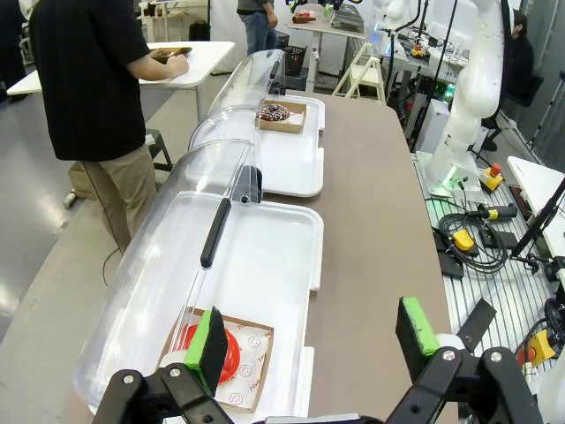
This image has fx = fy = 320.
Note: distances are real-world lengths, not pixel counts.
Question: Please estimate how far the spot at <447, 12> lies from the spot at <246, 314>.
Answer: ~2.41 m

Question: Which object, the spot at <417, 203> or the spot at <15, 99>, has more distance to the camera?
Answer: the spot at <15, 99>

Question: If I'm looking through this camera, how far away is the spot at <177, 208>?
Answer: ~0.41 m

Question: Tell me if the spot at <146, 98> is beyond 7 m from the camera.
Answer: no

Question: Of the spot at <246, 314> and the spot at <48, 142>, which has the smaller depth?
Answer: the spot at <246, 314>

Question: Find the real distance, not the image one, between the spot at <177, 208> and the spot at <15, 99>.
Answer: ~4.51 m

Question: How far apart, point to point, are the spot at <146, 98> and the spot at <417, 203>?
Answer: ~2.90 m

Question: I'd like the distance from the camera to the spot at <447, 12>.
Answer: ~1.76 m

